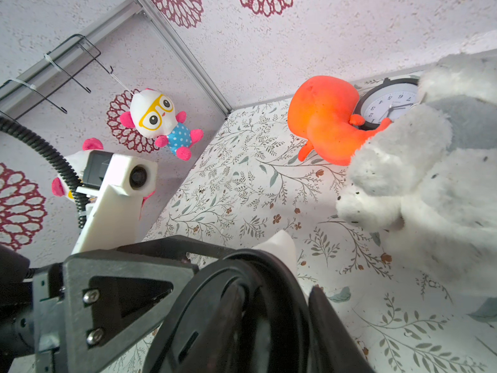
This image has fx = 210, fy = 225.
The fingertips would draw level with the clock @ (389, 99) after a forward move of 30.5cm.
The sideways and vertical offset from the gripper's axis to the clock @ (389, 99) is 18.3cm right and 4.0cm up.
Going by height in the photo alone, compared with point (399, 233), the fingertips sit lower.
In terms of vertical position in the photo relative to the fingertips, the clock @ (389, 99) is further up.
